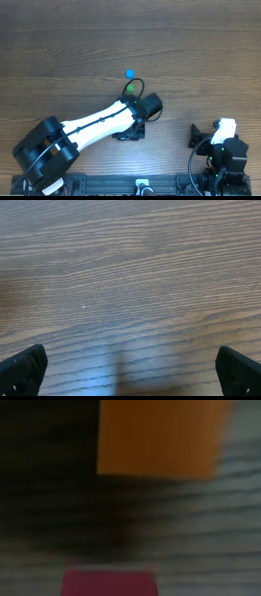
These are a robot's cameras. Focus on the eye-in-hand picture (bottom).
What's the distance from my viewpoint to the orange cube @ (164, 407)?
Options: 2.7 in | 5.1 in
2.7 in
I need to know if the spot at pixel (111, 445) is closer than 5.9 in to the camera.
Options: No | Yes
Yes
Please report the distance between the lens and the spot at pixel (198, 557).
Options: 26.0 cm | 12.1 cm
12.1 cm
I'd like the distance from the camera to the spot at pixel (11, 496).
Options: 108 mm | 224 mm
108 mm
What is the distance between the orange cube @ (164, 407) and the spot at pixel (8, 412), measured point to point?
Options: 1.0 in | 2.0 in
2.0 in
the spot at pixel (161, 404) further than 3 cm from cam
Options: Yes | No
Yes
